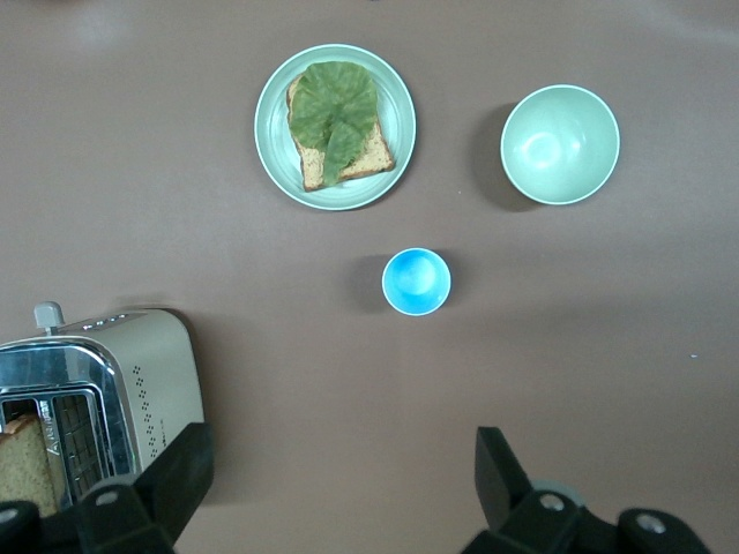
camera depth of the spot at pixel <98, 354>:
43.2cm
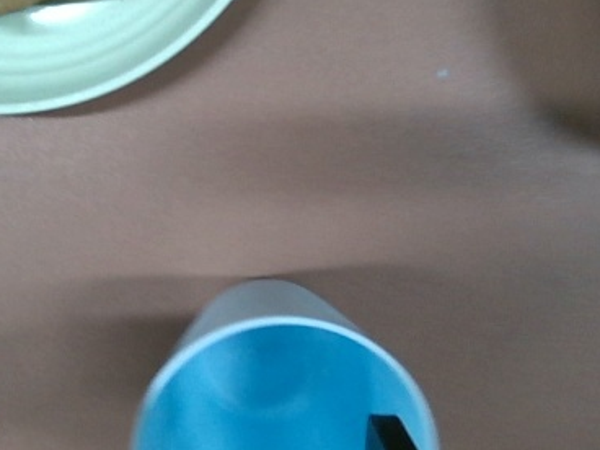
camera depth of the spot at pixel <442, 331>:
25.2cm
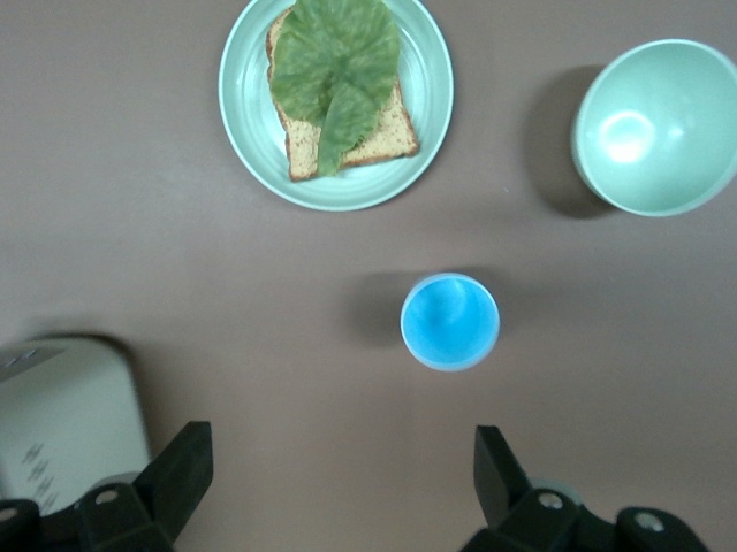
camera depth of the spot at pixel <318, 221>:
42.1cm
